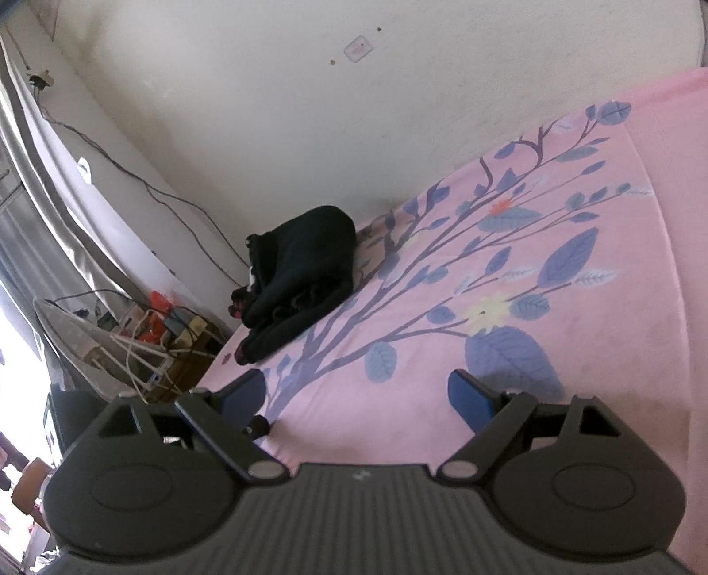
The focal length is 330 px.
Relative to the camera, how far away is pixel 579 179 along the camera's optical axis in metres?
0.224

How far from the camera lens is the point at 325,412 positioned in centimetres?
22.9

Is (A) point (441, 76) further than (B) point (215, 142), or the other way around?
(B) point (215, 142)

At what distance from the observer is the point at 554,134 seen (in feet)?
0.938

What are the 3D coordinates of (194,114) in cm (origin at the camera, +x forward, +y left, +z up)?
(47.6, 31.5, 32.7)

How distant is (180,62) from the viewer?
1.310ft

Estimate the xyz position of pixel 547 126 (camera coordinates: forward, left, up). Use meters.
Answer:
(0.290, -0.204, 0.185)

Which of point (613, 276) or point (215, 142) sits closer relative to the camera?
point (613, 276)

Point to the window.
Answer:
[12,336]

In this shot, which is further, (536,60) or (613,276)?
(536,60)

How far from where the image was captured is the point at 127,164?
0.585 meters

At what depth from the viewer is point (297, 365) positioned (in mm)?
312

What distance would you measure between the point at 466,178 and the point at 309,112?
0.233 m

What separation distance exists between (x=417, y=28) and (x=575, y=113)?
195 mm

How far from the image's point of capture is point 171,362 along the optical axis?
23.41 inches

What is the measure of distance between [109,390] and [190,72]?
62.5cm

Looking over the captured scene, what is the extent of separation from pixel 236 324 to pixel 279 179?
0.369m

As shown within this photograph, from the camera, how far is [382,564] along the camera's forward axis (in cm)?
3.5
